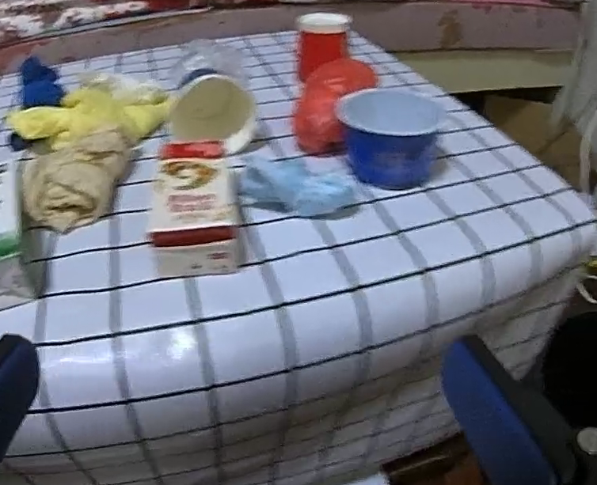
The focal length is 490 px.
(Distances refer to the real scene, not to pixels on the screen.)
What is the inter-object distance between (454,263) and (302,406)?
0.433ft

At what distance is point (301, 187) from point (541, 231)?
0.580ft

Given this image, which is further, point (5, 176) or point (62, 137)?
point (62, 137)

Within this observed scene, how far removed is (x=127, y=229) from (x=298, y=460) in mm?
237

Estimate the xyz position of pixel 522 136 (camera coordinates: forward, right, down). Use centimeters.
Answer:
(114.5, 59.1, -26.0)

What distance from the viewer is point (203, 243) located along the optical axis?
0.894ft

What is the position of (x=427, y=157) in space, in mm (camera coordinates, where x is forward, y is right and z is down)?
(345, 96, -61)

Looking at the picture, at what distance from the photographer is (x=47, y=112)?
1.284 feet

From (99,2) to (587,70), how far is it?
114.9cm

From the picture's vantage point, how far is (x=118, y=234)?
0.317 metres

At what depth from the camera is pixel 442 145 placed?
0.412 metres

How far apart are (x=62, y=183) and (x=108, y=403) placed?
163mm

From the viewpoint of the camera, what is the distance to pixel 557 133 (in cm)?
113.5

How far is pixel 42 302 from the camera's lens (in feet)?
0.861

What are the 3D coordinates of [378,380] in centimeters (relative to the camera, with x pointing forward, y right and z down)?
(31.6, 5.5, 9.3)

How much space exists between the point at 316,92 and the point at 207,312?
22.2 centimetres

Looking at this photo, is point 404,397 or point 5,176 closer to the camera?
point 5,176

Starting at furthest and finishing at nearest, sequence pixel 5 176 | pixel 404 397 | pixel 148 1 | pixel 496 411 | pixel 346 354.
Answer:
pixel 148 1
pixel 404 397
pixel 5 176
pixel 346 354
pixel 496 411

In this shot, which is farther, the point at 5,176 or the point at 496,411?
the point at 5,176

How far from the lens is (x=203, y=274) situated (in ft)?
0.943

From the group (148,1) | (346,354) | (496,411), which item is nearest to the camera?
(496,411)

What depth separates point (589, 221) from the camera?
0.330 metres

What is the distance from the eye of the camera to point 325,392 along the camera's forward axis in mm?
296
